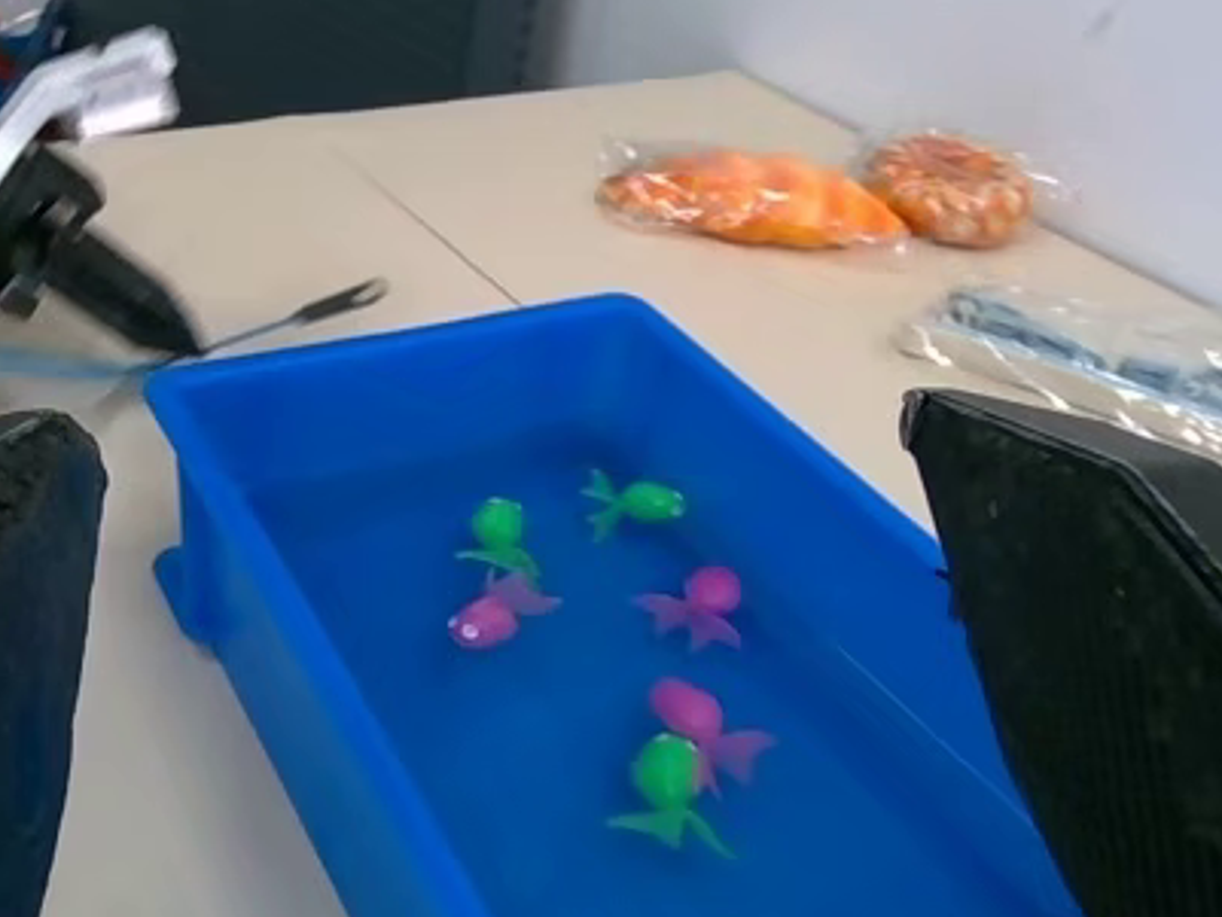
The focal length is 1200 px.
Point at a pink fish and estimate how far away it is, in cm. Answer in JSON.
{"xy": [708, 601], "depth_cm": 41.1}
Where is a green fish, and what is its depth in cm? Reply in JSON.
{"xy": [668, 772], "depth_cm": 34.1}
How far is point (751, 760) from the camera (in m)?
0.362
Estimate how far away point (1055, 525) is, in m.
0.079
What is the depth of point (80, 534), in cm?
9.6
